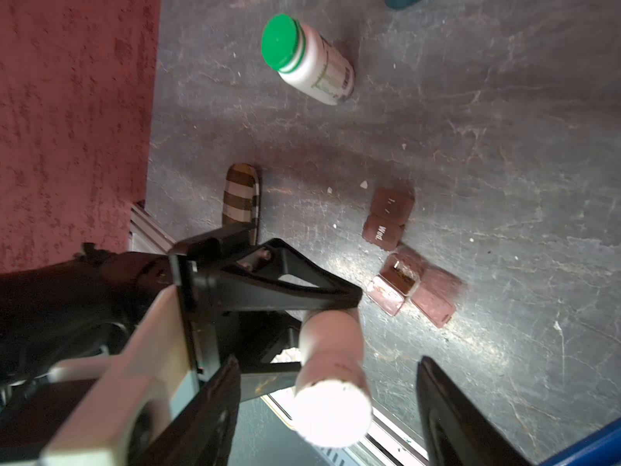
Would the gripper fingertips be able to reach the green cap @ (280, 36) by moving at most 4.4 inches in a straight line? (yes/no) no
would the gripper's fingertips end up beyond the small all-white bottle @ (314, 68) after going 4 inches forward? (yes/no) no
